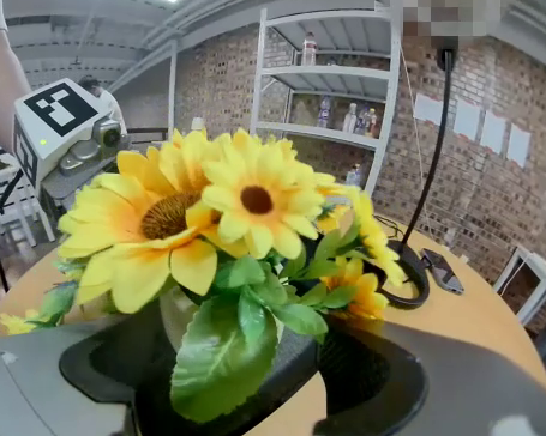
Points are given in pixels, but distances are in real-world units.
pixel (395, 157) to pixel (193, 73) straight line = 9.6 feet.
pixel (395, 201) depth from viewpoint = 5.3 feet.
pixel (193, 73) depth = 7.2 feet.
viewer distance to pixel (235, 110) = 7.0 feet.
